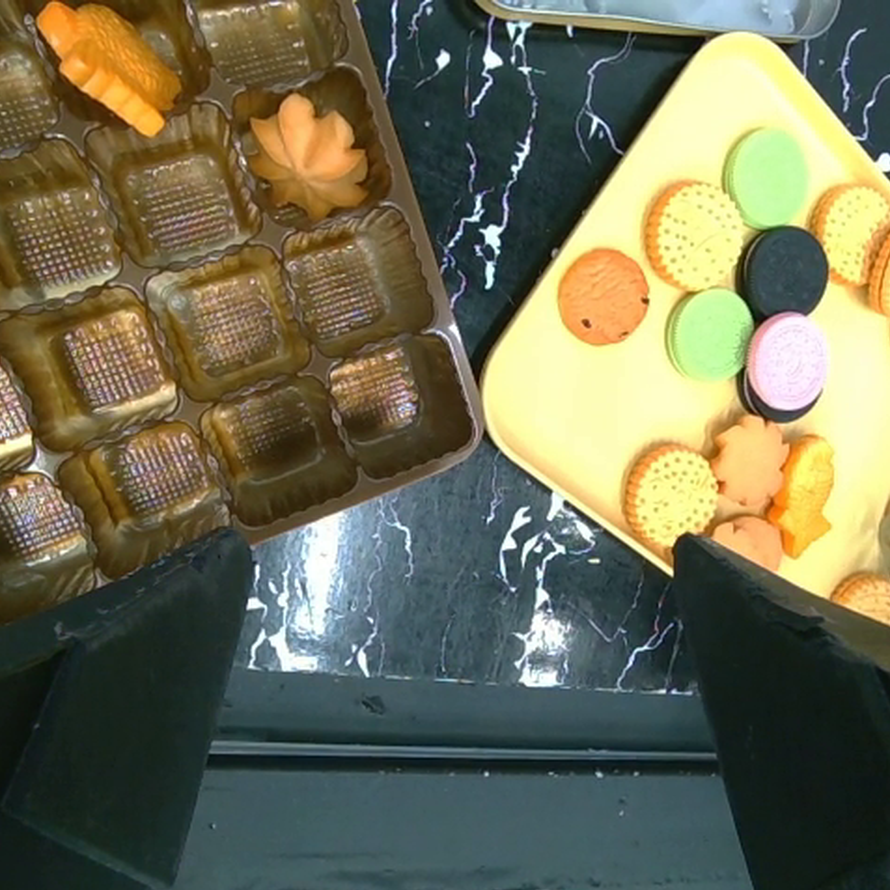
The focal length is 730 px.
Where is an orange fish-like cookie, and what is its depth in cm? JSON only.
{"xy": [797, 512], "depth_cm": 36.1}
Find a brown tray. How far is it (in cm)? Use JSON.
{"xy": [129, 359], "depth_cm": 25.6}
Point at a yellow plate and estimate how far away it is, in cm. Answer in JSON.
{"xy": [573, 409], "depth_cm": 32.6}
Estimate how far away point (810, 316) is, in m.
0.361
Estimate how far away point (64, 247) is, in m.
0.245
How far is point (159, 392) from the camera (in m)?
0.259
